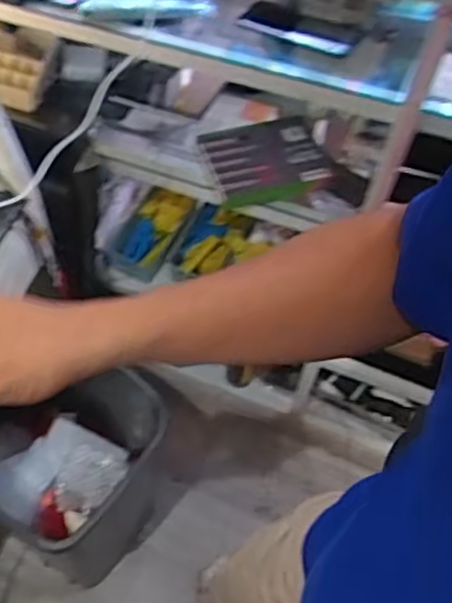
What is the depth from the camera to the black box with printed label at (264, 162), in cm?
116.0
